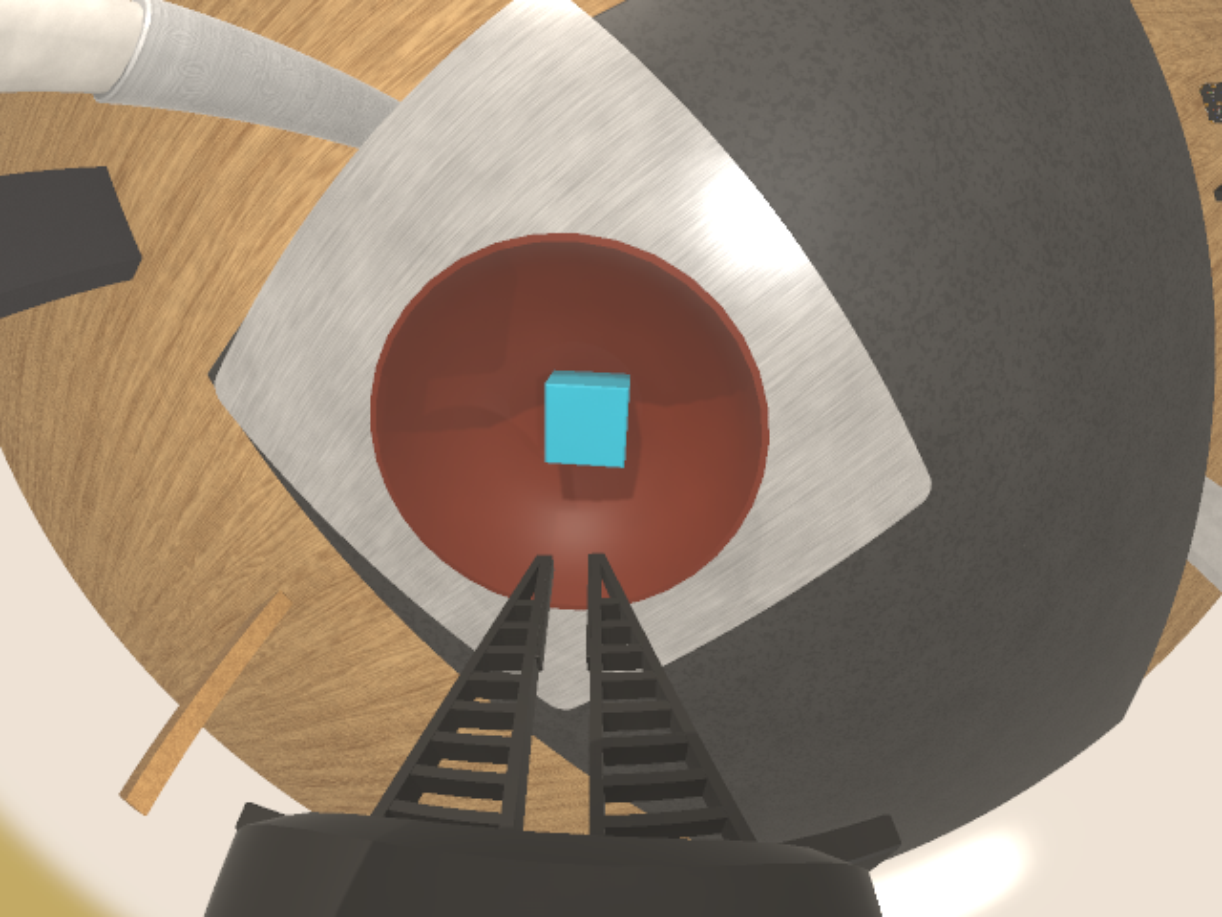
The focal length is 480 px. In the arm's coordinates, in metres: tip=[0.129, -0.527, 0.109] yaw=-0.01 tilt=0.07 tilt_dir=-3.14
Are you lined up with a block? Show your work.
Block: at (587, 417)
Going straight down, the gripper lands at: (598, 429)
Error right in the image ≈ -0.004 m
Error up in the image ≈ 0.005 m
Image right, in the arm's axes = (cos(yaw), sin(yaw)) = (cos(-0.01), sin(-0.01)) = (1.000, -0.010)
Image up, in the arm's axes = (-sin(yaw), cos(yaw)) = (0.010, 1.000)
Move = error right * image right + error up * image up = -0.004 * (1.000, -0.010) + 0.005 * (0.010, 1.000) = (-0.004, 0.005) m
Goal = tip + move = (0.129, -0.527) + (-0.004, 0.005) = (0.125, -0.522) m
Distance to move = sqrt((-0.004)^2 + 0.005^2) = 0.006 m
Lined up (within 0.02 m)? 0.006 < 0.02, so yes
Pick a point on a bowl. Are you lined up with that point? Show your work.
Bowl: at (491, 417)
Going straight down, the gripper lands at: (598, 429)
Error right in the image ≈ -0.055 m
Error up in the image ≈ -0.003 m
Image right, in the arm's axes = (cos(yaw), sin(yaw)) = (cos(-0.01), sin(-0.01)) = (1.000, -0.010)
Image up, in the arm's axes = (-sin(yaw), cos(yaw)) = (0.010, 1.000)
Move = error right * image right + error up * image up = -0.055 * (1.000, -0.010) + (-0.003) * (0.010, 1.000) = (-0.055, -0.002) m
Goal = tip + move = (0.129, -0.527) + (-0.055, -0.002) = (0.074, -0.529) m
Distance to move = sqrt((-0.055)^2 + (-0.002)^2) = 0.055 m
Lined up (within 0.02 m)? 0.055 >= 0.02, so no
